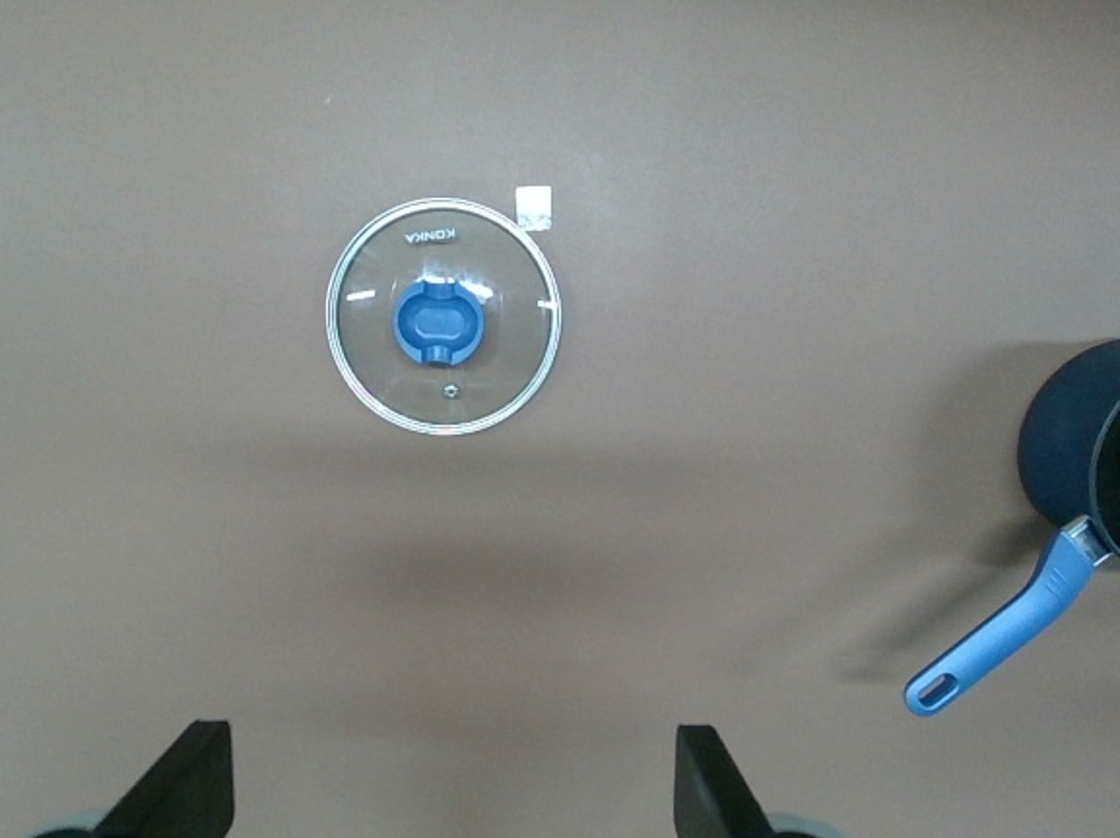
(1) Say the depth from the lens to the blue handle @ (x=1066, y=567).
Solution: I'd estimate 50.8 cm.
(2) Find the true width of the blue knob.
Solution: It's about 6.1 cm across.
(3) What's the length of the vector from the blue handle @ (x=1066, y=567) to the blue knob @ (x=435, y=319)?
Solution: About 46.1 cm.
